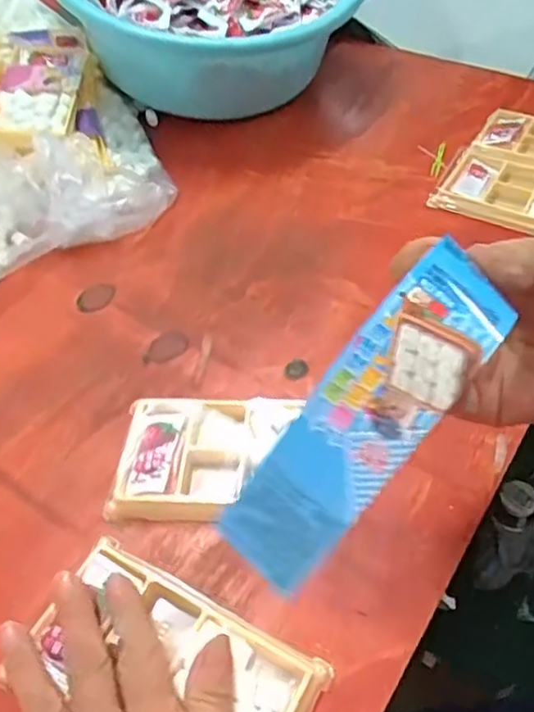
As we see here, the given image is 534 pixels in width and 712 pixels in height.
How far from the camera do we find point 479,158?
21.05 inches

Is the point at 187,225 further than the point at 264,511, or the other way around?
the point at 187,225

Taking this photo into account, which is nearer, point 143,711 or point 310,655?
point 143,711

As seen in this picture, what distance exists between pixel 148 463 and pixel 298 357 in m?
0.123

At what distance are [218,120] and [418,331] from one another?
470mm

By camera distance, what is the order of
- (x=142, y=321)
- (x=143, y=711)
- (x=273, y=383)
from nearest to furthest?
1. (x=143, y=711)
2. (x=273, y=383)
3. (x=142, y=321)

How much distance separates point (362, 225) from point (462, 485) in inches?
9.21

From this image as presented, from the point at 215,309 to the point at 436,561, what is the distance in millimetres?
228

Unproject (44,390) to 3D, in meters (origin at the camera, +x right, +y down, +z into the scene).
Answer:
(-0.145, 0.022, 0.413)

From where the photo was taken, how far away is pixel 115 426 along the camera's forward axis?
1.290ft

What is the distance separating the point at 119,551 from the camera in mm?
333

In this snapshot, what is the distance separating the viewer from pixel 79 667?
0.281m

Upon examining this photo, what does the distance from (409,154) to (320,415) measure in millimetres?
418

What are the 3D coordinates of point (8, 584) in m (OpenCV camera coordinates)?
(-0.134, 0.119, 0.331)

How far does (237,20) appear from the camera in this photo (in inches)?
23.18

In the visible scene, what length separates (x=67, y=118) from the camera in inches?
21.22

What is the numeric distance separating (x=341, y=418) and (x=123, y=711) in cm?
16.1

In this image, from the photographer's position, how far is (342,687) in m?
0.289

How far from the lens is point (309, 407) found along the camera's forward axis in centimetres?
21.2

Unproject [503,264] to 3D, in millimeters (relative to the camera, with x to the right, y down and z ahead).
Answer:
(87, -34, 227)

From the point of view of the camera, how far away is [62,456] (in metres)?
0.380

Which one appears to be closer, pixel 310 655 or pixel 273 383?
pixel 310 655

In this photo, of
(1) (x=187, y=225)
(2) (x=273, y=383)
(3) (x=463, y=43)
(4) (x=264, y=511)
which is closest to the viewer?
(4) (x=264, y=511)
